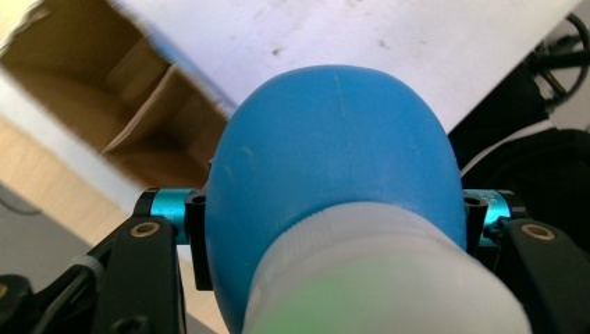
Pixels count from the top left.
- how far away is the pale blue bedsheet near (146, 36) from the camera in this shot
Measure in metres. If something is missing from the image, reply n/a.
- n/a
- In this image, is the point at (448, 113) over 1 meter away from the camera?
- No.
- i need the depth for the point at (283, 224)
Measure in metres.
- About 0.078 meters.
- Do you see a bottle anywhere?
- Yes.
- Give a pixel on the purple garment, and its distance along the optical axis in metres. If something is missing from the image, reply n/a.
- n/a
